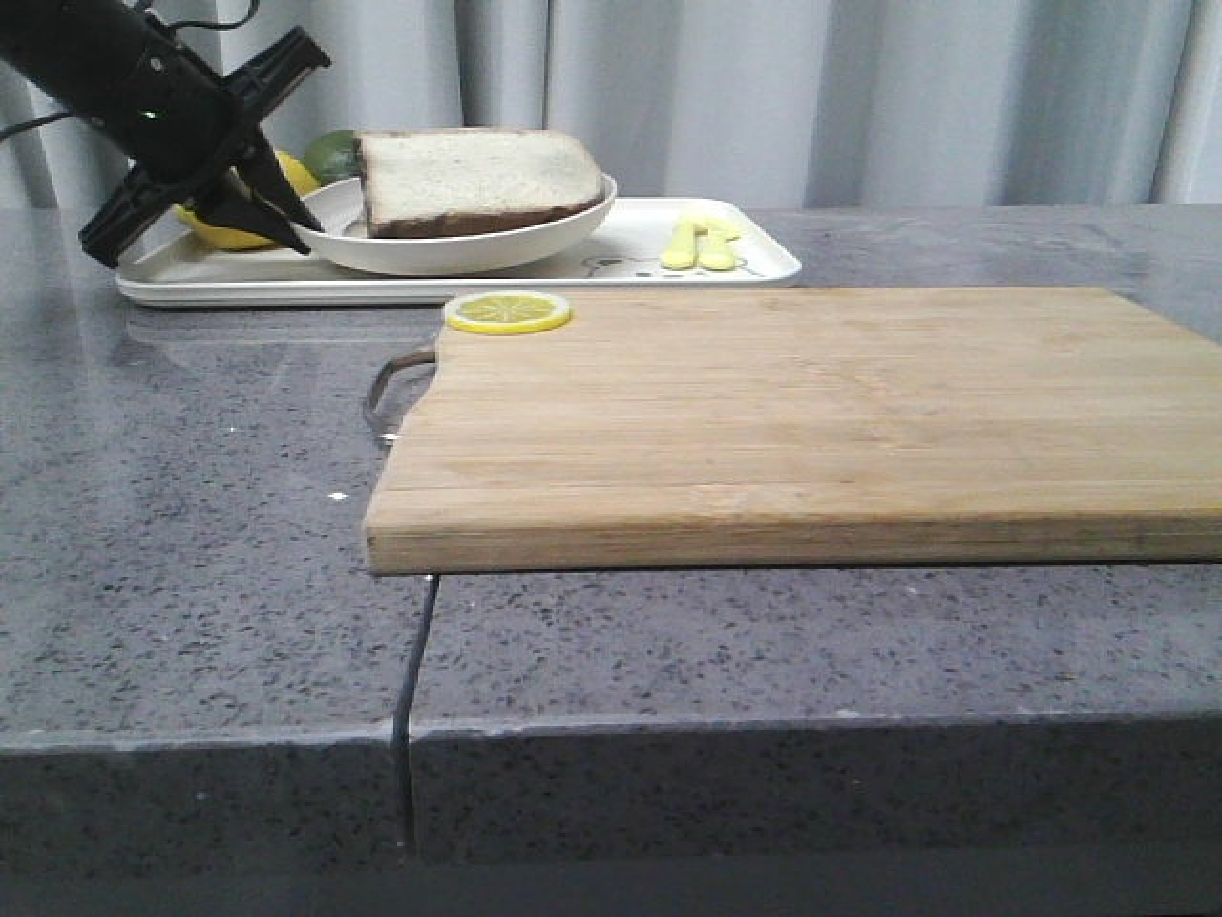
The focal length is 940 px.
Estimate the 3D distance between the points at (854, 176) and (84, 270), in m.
0.68
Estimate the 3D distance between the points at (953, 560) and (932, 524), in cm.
1.4
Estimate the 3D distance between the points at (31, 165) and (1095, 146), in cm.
92.5
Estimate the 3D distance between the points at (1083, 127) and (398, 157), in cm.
62.7
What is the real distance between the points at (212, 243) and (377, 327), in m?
0.18
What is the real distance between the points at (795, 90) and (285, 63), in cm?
44.3
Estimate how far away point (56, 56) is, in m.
0.42
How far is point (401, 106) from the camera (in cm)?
75.3
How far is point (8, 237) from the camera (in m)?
0.78
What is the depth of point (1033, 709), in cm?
20.9
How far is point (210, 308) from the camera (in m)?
0.49
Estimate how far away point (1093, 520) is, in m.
0.26
